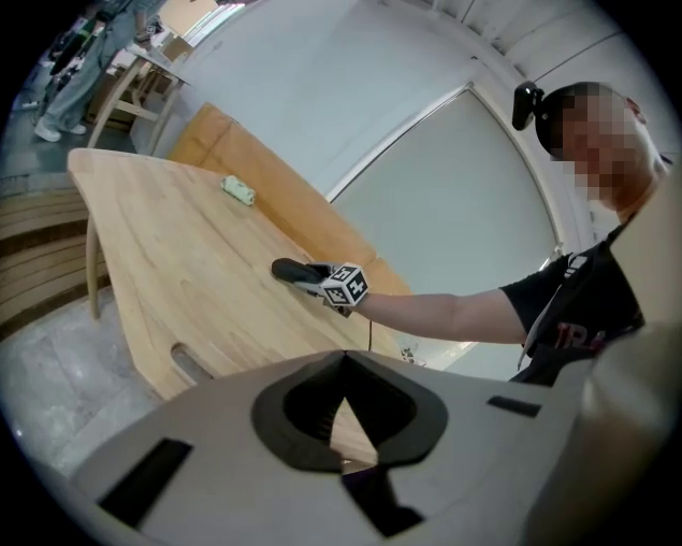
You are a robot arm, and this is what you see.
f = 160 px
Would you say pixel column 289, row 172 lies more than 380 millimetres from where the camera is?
Yes.
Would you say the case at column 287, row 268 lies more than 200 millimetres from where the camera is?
Yes.
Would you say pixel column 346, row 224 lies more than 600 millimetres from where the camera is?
Yes.
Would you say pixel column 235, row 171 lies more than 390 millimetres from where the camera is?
Yes.
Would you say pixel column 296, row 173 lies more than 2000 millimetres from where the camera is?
No.
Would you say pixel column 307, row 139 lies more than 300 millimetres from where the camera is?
Yes.
